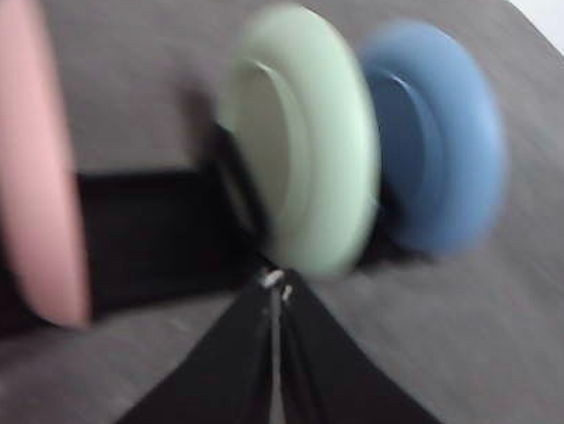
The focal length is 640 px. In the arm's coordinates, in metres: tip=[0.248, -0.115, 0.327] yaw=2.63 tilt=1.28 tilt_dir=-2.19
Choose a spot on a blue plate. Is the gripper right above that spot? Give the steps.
Blue plate: at (444, 157)
Where the gripper would land: below the image
Offset right in the image ≈ 0.176 m
Offset up in the image ≈ 0.266 m
Image right, in the arm's axes = (cos(yaw), sin(yaw)) = (cos(2.63), sin(2.63)) = (-0.872, 0.490)
Image up, in the arm's axes = (-sin(yaw), cos(yaw)) = (-0.490, -0.872)
Move = offset right × image right + offset up × image up = 0.176 × (-0.872, 0.490) + 0.266 × (-0.490, -0.872) = (-0.284, -0.146) m
Goal = tip + move = (0.248, -0.115) + (-0.284, -0.146) = (-0.036, -0.261) m
Distance to move = √((-0.284)² + (-0.146)²) = 0.319 m
Lined up (within 0.02 m)? 0.319 ≥ 0.02, so no
